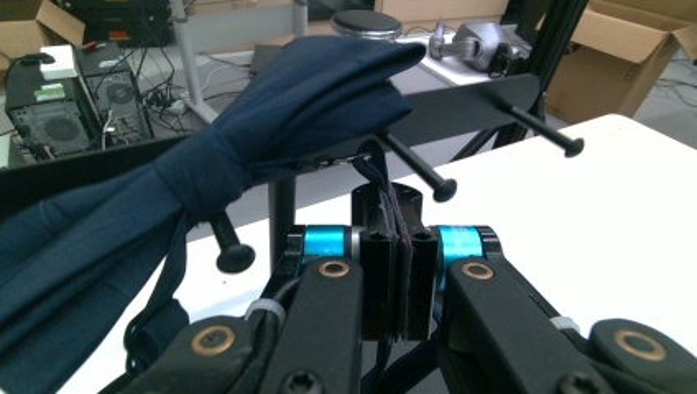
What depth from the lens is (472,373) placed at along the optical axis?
66mm

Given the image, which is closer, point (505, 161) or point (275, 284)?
point (275, 284)

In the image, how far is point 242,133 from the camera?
9.4cm

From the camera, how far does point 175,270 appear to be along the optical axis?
8.9 centimetres

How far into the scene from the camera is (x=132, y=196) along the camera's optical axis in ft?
0.27

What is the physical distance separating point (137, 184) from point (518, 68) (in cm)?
237.1

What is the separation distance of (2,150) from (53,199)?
1531mm

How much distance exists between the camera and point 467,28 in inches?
91.10

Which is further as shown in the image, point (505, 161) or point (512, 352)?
point (505, 161)

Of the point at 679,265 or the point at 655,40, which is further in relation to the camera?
the point at 655,40

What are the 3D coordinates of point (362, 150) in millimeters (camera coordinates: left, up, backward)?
(-4, 14, -105)

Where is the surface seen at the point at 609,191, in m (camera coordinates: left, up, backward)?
(-0.311, 0.007, -0.423)

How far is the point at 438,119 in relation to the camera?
14.8 cm

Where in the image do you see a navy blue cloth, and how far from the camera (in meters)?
[272,107], 0.086 meters

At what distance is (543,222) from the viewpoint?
0.37 metres

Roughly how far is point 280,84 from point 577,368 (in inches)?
3.32

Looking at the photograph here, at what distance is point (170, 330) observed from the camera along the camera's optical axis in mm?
91

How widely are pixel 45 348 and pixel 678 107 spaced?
3163 millimetres
